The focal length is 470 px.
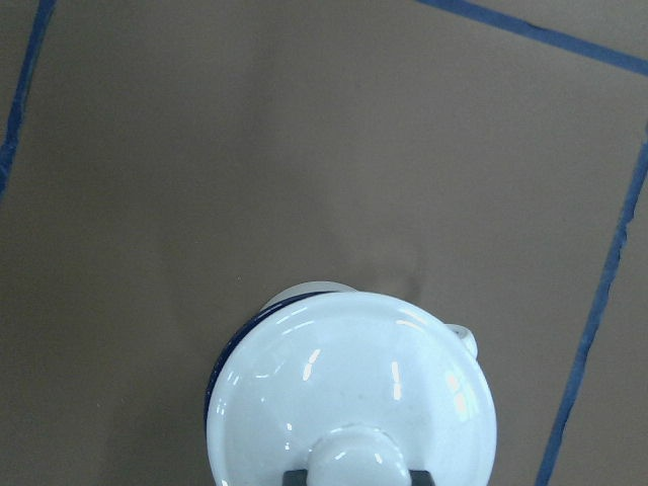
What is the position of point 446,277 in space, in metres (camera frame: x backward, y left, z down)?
(-0.310, -0.080, 0.021)

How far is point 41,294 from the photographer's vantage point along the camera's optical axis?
299 millimetres

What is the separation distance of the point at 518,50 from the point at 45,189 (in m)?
0.316

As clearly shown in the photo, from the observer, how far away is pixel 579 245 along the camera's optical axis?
31.3 cm

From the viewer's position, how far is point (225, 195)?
0.990 feet

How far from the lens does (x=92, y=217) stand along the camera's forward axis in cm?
29.8

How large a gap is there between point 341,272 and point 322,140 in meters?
0.087

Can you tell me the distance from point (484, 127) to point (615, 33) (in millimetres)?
107

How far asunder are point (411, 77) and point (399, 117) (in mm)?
27

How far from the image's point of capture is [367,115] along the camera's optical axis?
30.3 centimetres

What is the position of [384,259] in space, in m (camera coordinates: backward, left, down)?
(-0.308, -0.039, 0.009)

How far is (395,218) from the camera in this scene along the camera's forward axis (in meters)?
0.307

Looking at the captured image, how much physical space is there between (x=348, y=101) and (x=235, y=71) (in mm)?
74

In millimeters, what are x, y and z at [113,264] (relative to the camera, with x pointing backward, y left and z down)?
(-300, 134, 12)

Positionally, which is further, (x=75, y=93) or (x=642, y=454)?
(x=642, y=454)

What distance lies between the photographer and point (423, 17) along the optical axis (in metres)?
0.302

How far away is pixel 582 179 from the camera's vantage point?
311 millimetres

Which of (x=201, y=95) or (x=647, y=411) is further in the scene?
(x=647, y=411)

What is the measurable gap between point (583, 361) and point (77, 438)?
0.338m

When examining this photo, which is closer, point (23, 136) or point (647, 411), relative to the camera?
point (23, 136)

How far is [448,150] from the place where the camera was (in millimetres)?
307
